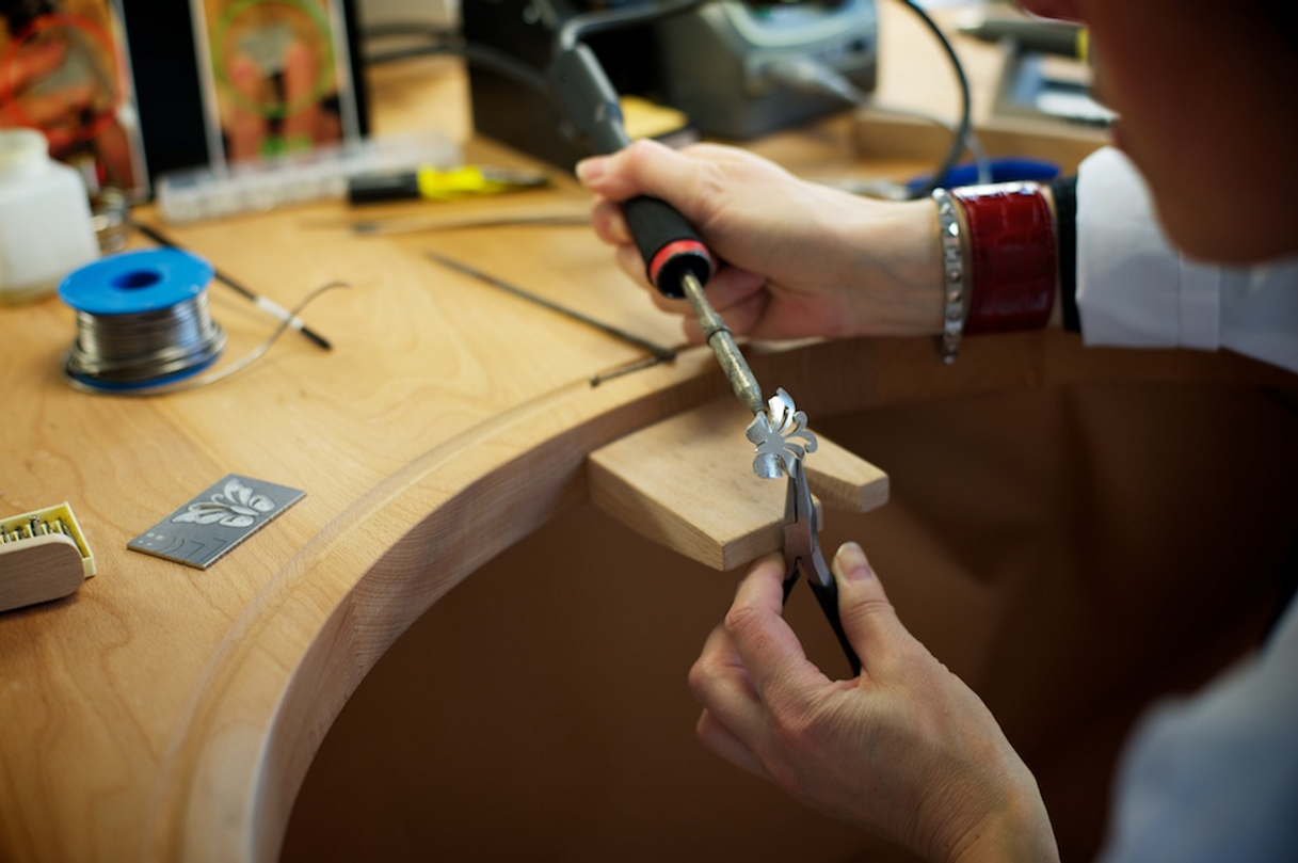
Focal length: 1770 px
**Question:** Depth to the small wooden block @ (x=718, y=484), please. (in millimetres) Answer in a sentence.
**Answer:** The distance from the camera to the small wooden block @ (x=718, y=484) is 672 millimetres.

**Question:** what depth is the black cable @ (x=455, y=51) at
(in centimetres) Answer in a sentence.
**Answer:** The depth of the black cable @ (x=455, y=51) is 100.9 centimetres.

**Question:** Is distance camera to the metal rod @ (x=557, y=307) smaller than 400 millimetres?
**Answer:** No

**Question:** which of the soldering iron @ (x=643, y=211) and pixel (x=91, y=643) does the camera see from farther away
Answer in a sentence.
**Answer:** Between the soldering iron @ (x=643, y=211) and pixel (x=91, y=643), the one lying at greater depth is the soldering iron @ (x=643, y=211).

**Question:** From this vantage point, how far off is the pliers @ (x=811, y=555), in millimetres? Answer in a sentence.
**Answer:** The z-distance from the camera to the pliers @ (x=811, y=555) is 650 millimetres.

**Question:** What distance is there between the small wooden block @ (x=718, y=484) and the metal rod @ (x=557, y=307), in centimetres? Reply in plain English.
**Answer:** Straight-line distance, the small wooden block @ (x=718, y=484) to the metal rod @ (x=557, y=307): 14.4 centimetres.

